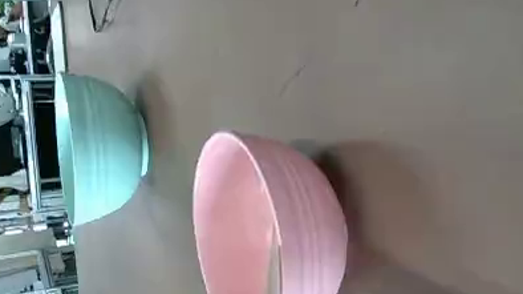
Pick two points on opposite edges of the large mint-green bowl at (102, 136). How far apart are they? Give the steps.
True size ≈ 16.5 cm
Opposite edges: (95, 79), (110, 212)
Apparent size = √((110 − 95)² + (212 − 79)²) = 134 px
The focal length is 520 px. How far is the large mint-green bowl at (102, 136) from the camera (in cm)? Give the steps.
Distance from the camera = focal length × true size / apparent size = 520 × 16.5 / 134 = 64.0 cm
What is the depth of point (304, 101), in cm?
30.5
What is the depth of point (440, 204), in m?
0.215
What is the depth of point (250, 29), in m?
0.365
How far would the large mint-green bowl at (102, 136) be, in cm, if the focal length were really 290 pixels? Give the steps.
Distance from the camera = focal length × true size / apparent size = 290 × 16.5 / 134 = 35.7 cm
